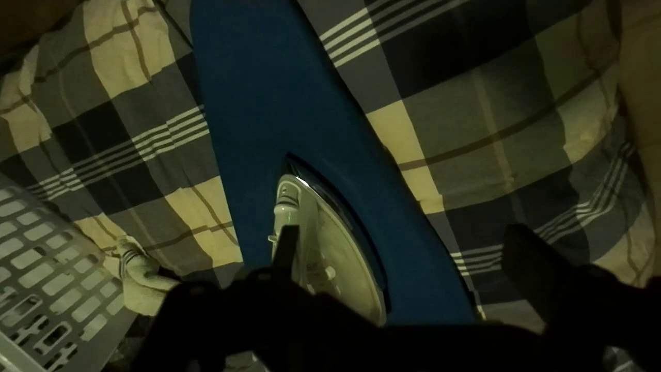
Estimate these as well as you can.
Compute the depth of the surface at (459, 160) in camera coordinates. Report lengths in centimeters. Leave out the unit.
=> 42.4
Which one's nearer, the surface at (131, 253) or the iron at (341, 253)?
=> iron at (341, 253)
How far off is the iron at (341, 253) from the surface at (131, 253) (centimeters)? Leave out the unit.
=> 40.6
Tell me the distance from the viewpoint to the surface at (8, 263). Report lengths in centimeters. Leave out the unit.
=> 62.6
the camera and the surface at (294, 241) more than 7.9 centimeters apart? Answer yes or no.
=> Yes.
